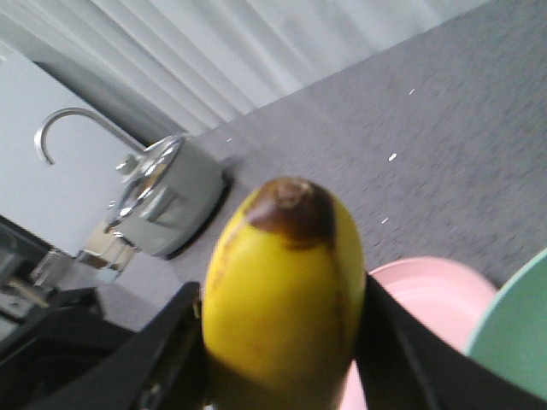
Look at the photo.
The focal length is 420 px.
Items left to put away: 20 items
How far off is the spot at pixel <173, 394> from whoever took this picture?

The range from the camera to the spot at pixel <173, 394> is 6.5 centimeters.

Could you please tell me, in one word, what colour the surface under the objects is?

Grey

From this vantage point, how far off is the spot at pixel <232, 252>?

The scene depth at the spot at pixel <232, 252> is 8.6 centimeters.

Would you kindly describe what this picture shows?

A yellow, banana-like object with a brown tip is held up close between black gripper fingers, with a pink round item, a pale green round item and a silver lidded pot on a grey surface behind it.

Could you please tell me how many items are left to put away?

There are 20 items left to put away.

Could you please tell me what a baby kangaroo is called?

A joey

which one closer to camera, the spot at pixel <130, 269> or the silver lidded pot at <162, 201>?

Checking the spot at pixel <130, 269> against the silver lidded pot at <162, 201>, the one with less depth is the silver lidded pot at <162, 201>.

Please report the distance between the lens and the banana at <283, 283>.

Looking through the camera, the banana at <283, 283> is about 8.2 centimeters away.

